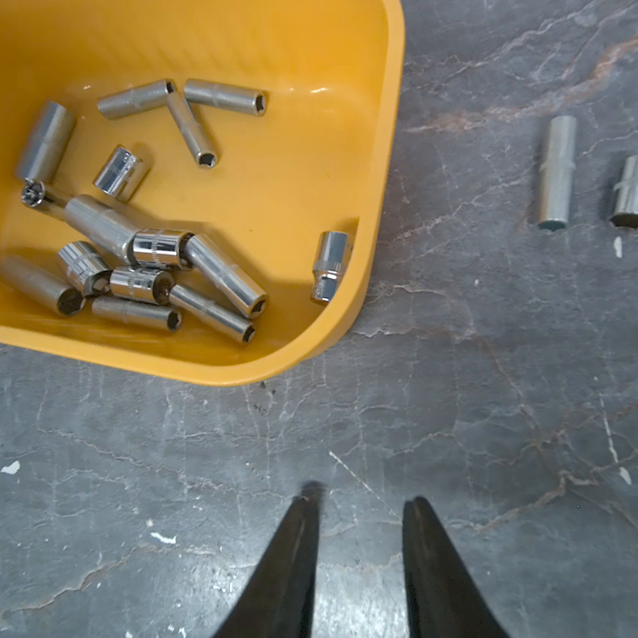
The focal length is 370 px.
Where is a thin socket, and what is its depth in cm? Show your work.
Position in the image: (34, 281)
Endpoints: (0, 262), (80, 309)
Size in the image = √((80 - 0)² + (309 - 262)²) = 93 px
Physical size ≈ 5.1 cm
Depth = focal length × physical size / size in the image = 370 × 5.1 / 93 = 20.3 cm
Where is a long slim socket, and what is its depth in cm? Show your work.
Position in the image: (228, 322)
Endpoints: (170, 291), (253, 336)
Size in the image = √((253 - 170)² + (336 - 291)²) = 94 px
Physical size ≈ 4.8 cm
Depth = focal length × physical size / size in the image = 370 × 4.8 / 94 = 18.9 cm
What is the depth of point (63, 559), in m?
0.184
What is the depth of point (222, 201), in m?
0.202
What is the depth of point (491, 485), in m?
0.157
